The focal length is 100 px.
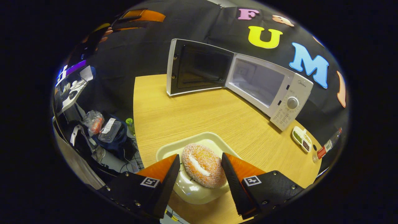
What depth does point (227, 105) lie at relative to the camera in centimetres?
38.7

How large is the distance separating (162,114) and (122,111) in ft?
3.35

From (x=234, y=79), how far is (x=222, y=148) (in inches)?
16.30

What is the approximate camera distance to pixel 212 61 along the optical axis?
0.36 meters

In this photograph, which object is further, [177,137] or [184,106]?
[184,106]

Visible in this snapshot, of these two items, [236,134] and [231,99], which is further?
[231,99]

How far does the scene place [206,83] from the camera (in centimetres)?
42.6

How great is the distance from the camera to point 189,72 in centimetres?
33.8

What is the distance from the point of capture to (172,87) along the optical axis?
0.34m

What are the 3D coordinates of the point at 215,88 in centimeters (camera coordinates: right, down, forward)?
(8.7, -15.7, 51.1)

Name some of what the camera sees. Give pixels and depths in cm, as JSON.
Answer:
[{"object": "sugared doughnut", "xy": [204, 169], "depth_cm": 13.2}]

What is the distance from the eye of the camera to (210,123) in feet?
0.94

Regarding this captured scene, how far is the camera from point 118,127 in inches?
20.68

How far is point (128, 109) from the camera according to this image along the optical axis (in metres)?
0.97

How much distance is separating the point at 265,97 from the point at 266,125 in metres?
0.16

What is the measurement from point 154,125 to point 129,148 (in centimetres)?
71.3

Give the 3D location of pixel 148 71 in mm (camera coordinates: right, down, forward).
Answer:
(-642, -620, 1037)

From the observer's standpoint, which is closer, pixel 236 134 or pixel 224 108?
pixel 236 134
